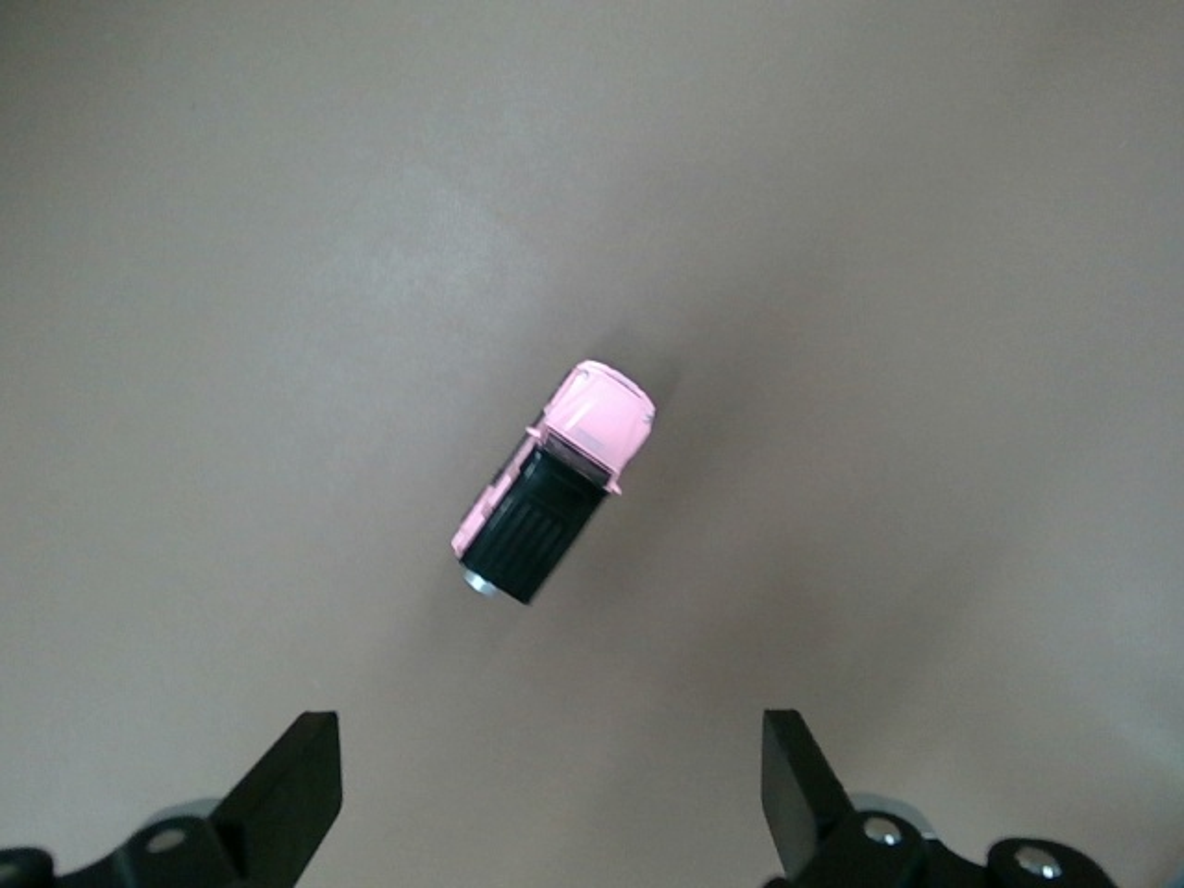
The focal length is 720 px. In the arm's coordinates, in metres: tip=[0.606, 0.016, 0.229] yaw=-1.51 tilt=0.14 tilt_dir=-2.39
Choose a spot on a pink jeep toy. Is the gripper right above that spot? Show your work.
Pink jeep toy: at (568, 461)
Spot straight below the gripper: (540, 503)
Error right in the image: about 0.015 m
Error up in the image: about 0.019 m
Image right, in the arm's axes = (cos(yaw), sin(yaw)) = (cos(-1.51), sin(-1.51)) = (0.061, -0.998)
Image up, in the arm's axes = (-sin(yaw), cos(yaw)) = (0.998, 0.061)
Move = error right * image right + error up * image up = 0.015 * (0.061, -0.998) + 0.019 * (0.998, 0.061) = (0.020, -0.014) m
Goal = tip + move = (0.606, 0.016) + (0.020, -0.014) = (0.626, 0.002) m
Distance to move = sqrt(0.020^2 + (-0.014)^2) = 0.024 m
Lined up (within 0.02 m)? 0.024 >= 0.02, so no
